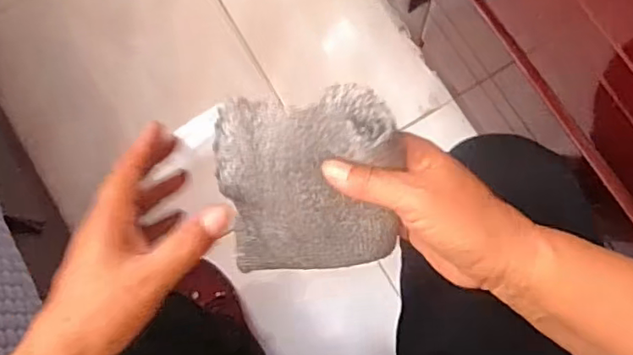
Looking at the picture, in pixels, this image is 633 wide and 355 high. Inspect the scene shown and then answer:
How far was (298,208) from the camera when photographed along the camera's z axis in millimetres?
358

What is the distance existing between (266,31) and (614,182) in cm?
54.3

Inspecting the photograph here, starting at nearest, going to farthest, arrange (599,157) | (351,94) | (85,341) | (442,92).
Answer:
(85,341)
(351,94)
(599,157)
(442,92)

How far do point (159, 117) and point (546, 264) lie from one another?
26.34 inches

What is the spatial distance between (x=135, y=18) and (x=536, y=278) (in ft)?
2.48

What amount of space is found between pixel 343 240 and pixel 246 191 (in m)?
0.07

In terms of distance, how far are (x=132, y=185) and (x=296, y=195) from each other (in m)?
0.10

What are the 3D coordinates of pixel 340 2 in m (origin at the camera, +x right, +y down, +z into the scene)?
(0.035, -0.257, 0.830)

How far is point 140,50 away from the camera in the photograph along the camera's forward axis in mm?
871

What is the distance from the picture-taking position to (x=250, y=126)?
0.35 meters

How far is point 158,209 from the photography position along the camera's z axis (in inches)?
15.85

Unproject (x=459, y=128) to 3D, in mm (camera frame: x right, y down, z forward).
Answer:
(199, -69, 792)

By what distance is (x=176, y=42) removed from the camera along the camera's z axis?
0.87 metres

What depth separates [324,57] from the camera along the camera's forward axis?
0.84 metres

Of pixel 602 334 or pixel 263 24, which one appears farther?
pixel 263 24

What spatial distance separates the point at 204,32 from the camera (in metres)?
0.86

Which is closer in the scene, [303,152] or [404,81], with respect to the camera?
[303,152]

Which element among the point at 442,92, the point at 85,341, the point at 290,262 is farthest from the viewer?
the point at 442,92

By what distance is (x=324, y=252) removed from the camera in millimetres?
372

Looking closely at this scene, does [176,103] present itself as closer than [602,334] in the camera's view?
No

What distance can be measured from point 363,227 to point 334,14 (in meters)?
0.54

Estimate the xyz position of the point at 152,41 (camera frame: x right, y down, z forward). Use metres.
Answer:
(-0.251, -0.208, 0.869)

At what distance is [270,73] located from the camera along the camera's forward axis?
0.85m
